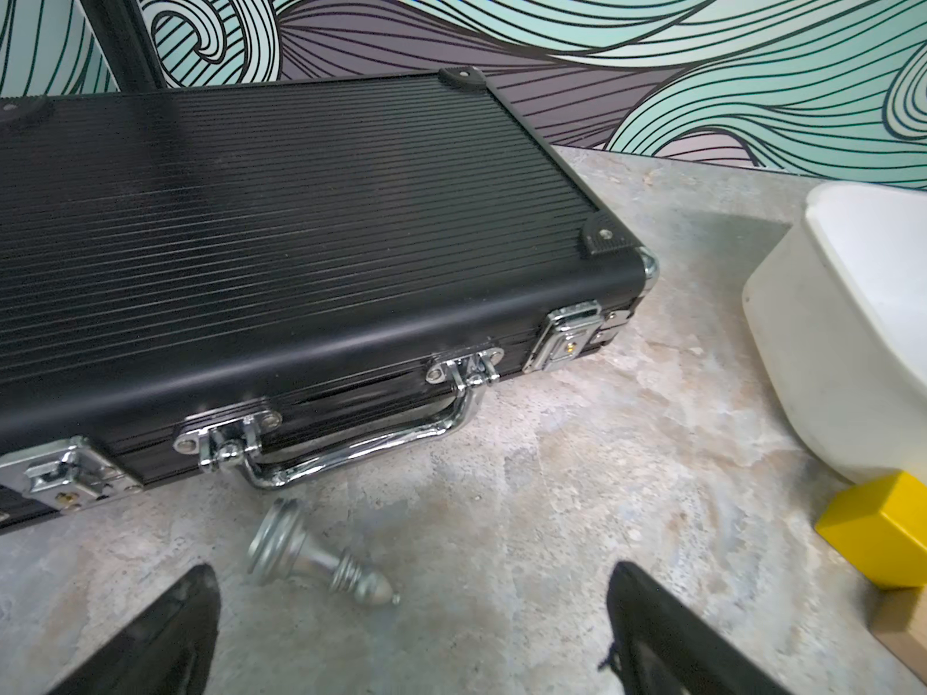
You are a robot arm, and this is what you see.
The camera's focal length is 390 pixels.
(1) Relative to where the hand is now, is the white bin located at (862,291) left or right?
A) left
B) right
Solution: B)
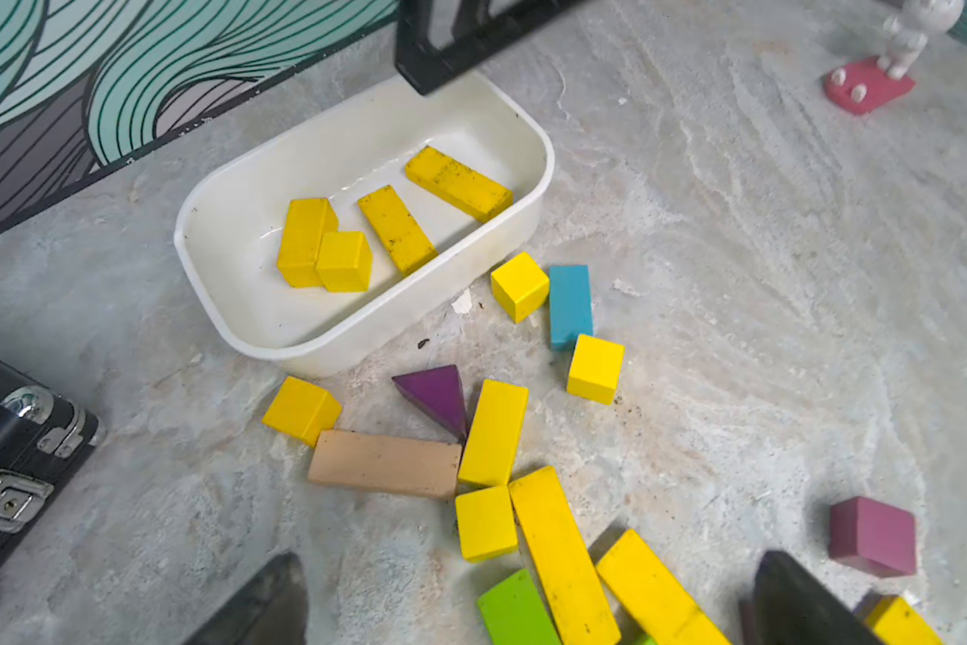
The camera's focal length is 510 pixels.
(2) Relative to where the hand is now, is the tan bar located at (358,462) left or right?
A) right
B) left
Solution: B)
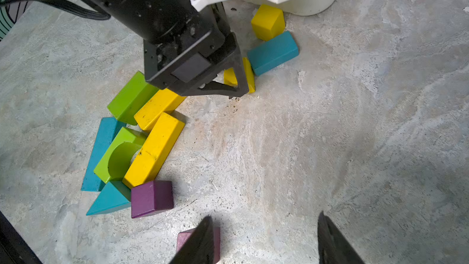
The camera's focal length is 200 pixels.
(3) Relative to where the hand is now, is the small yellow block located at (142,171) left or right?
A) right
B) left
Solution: B)
